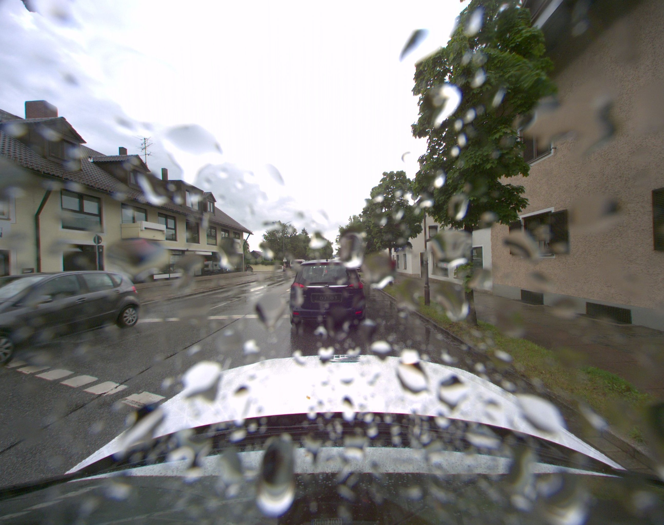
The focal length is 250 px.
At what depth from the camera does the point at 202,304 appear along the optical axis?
34.0ft

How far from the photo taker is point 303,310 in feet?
17.8

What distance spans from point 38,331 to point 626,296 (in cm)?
1170

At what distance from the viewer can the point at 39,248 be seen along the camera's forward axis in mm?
12162

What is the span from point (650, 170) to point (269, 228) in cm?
5490

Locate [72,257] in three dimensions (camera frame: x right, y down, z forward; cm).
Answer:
(-1448, -18, 1364)

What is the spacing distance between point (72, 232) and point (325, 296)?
16759 millimetres

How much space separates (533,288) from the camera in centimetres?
787

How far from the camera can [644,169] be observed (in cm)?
485

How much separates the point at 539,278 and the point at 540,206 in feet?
7.13

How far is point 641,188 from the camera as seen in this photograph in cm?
490

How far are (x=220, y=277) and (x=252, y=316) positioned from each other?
21893 mm

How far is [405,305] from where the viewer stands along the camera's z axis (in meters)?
8.24

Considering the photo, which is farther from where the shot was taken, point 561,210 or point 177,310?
point 177,310

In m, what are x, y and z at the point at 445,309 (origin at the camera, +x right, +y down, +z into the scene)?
(3.24, 1.41, 7.40)

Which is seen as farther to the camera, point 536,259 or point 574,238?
point 536,259

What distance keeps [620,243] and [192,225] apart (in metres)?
29.8

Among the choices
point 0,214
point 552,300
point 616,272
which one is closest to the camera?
point 616,272

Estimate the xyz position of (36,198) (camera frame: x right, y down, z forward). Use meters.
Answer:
(-14.71, -3.01, 12.18)

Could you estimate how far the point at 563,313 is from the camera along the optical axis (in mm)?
6290

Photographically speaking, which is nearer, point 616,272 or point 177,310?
point 616,272

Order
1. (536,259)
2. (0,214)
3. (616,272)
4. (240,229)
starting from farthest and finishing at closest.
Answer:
(240,229), (0,214), (536,259), (616,272)

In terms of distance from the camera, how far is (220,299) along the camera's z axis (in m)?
11.7
